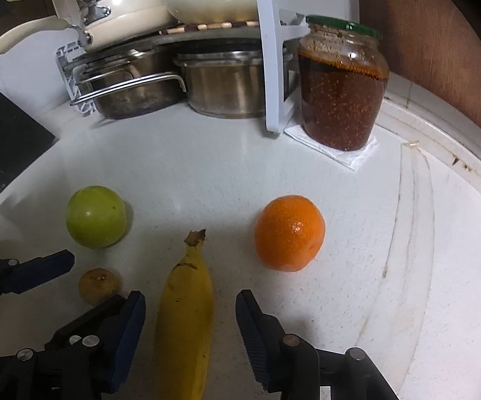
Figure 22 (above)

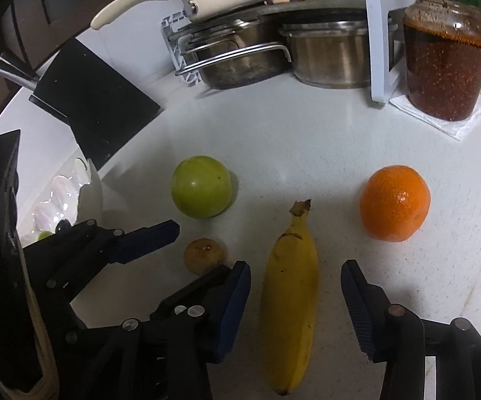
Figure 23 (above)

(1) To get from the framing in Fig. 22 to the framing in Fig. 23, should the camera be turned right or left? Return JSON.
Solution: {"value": "left"}
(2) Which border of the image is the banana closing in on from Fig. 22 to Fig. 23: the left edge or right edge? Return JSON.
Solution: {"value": "right edge"}
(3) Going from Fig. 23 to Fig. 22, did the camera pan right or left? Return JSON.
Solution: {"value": "right"}
